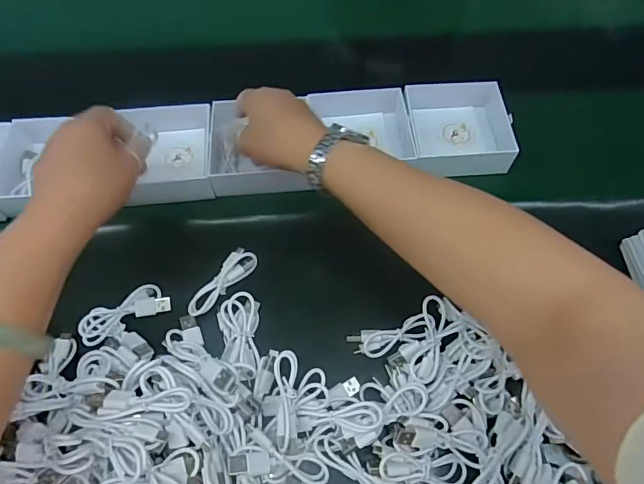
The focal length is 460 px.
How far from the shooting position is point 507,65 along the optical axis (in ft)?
2.83

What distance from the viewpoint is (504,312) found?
0.27 metres

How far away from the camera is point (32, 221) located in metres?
0.28

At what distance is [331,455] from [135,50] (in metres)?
0.98

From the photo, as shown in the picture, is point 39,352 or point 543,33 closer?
point 39,352

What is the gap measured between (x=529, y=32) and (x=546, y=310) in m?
0.73

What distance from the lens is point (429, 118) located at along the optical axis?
1.655 ft

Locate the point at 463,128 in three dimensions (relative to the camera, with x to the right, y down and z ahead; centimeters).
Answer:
(15.5, -12.4, 49.8)

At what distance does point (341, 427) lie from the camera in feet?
1.10

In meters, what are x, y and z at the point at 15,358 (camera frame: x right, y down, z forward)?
(-0.170, 0.064, 0.252)

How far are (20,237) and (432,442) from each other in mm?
304

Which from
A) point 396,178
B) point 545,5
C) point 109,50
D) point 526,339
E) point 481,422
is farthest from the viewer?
point 109,50

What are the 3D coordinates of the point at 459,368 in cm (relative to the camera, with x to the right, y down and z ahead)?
(10.6, 9.8, 35.1)

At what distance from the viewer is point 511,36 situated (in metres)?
0.81

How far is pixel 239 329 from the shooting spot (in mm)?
376

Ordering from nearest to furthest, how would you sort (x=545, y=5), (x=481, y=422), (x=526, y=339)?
(x=526, y=339) < (x=481, y=422) < (x=545, y=5)

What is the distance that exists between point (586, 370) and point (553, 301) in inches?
1.72

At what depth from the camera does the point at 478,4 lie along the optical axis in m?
0.74

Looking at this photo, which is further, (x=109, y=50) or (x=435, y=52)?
(x=109, y=50)

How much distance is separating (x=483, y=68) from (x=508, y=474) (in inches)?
29.35

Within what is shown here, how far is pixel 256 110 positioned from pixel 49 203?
0.17 m

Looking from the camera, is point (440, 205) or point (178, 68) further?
point (178, 68)

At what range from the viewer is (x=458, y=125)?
50.2 cm
